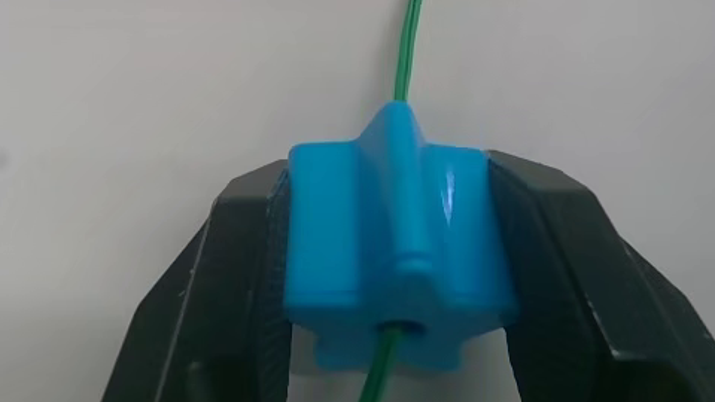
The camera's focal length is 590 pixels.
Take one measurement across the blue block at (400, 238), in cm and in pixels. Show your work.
Real size: about 3.9 cm
Opposite edges: (400, 103), (400, 359)
Apparent size = 359 - 103 = 256 px
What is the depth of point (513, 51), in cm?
11.8
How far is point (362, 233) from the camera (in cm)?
8.2
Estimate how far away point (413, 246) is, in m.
0.072
